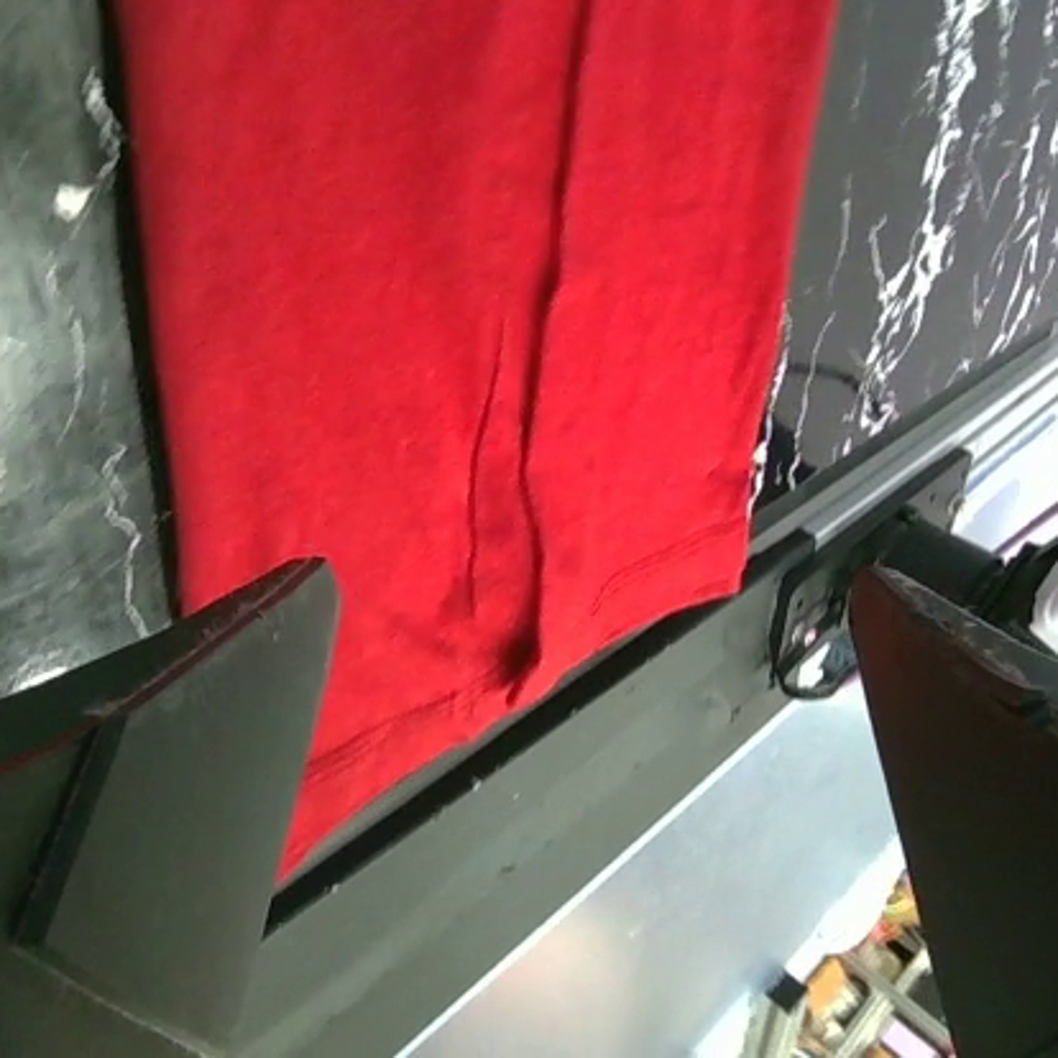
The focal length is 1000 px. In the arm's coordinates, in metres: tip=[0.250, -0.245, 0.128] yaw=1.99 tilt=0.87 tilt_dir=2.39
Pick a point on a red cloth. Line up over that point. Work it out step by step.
Red cloth: at (474, 88)
Where the gripper would land: (210, 350)
Gap right in the image ≈ 0.077 m
Gap up in the image ≈ 0.042 m
Image right, in the arm's axes = (cos(yaw), sin(yaw)) = (cos(1.99), sin(1.99)) = (-0.407, 0.913)
Image up, in the arm's axes = (-sin(yaw), cos(yaw)) = (-0.913, -0.407)
Move = gap right * image right + gap up * image up = 0.077 * (-0.407, 0.913) + 0.042 * (-0.913, -0.407) = (-0.070, 0.053) m
Target = tip + move = (0.250, -0.245) + (-0.070, 0.053) = (0.180, -0.192) m
Distance to move = sqrt((-0.070)^2 + 0.053^2) = 0.088 m
Already lined up (within 0.02 m)? 0.088 >= 0.02, so no
